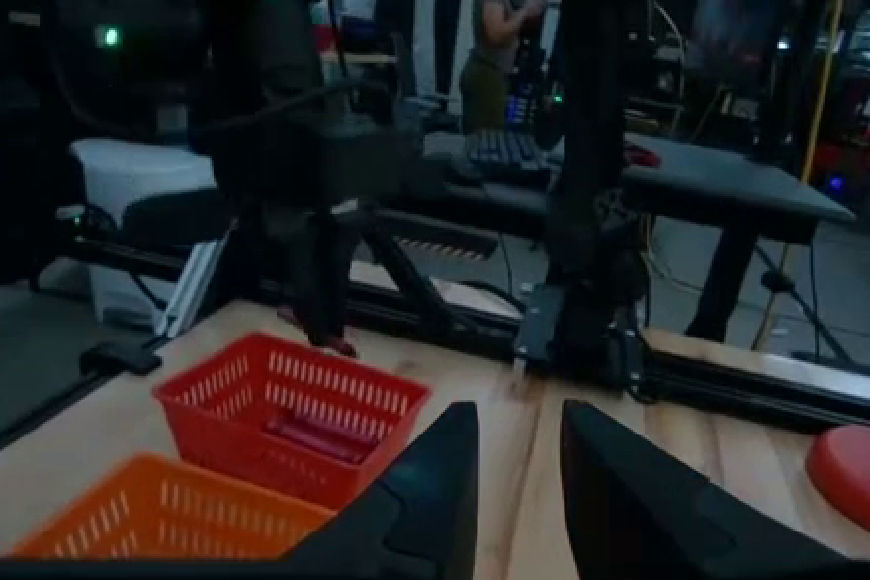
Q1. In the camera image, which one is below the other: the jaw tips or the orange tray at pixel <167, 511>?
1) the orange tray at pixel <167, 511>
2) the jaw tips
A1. 1

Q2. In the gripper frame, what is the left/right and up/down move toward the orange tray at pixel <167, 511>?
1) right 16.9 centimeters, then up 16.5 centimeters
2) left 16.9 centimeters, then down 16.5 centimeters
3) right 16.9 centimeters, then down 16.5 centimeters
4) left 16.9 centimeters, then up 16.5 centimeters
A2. 2

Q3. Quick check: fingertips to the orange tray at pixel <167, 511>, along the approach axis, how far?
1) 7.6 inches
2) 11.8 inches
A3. 1

